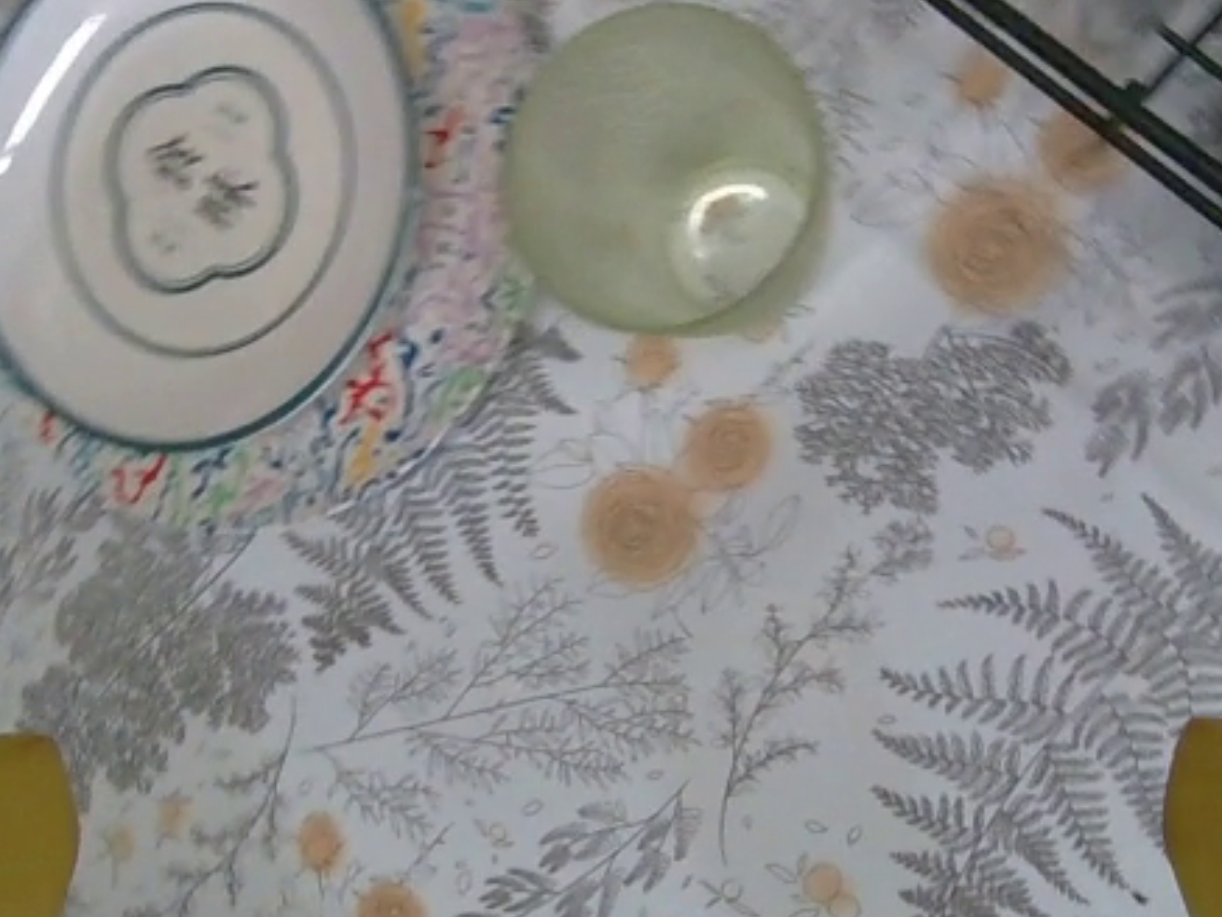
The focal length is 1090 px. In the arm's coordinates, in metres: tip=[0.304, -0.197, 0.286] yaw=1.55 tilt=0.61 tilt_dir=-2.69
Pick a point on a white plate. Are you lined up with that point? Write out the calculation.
White plate: pixel (194, 157)
Going straight down, the gripper lands at: (862, 550)
Error right in the picture ≈ -0.239 m
Error up in the picture ≈ 0.147 m
Picture right, in the arm's axes = (cos(yaw), sin(yaw)) = (cos(1.55), sin(1.55)) = (0.021, 1.000)
Picture up, in the arm's axes = (-sin(yaw), cos(yaw)) = (-1.000, 0.021)
Move = error right * picture right + error up * picture up = -0.239 * (0.021, 1.000) + 0.147 * (-1.000, 0.021) = (-0.152, -0.236) m
Target = tip + move = (0.304, -0.197) + (-0.152, -0.236) = (0.152, -0.433) m
Distance to move = sqrt((-0.152)^2 + (-0.236)^2) = 0.281 m
Lined up (within 0.02 m)? 0.281 >= 0.02, so no
